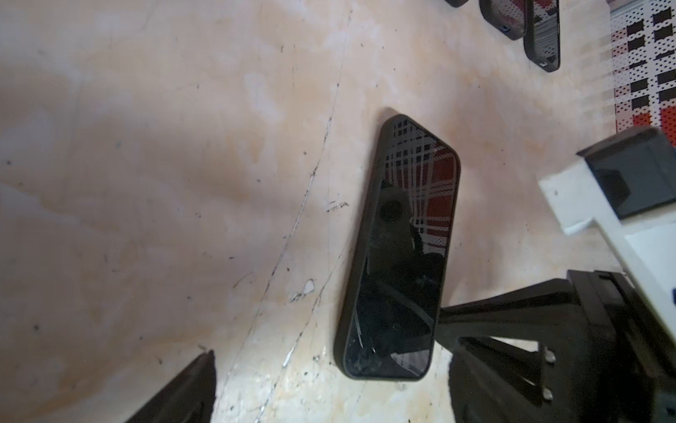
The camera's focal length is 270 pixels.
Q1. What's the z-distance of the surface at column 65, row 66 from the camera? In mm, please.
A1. 96 mm.

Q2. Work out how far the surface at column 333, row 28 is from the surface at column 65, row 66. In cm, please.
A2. 12.8 cm.

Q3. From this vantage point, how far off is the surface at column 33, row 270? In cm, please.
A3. 8.9 cm.

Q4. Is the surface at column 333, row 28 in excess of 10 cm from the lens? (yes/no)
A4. Yes.

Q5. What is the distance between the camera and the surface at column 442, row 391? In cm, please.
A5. 19.9 cm.

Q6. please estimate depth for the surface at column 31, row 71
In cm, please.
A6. 9.2 cm.

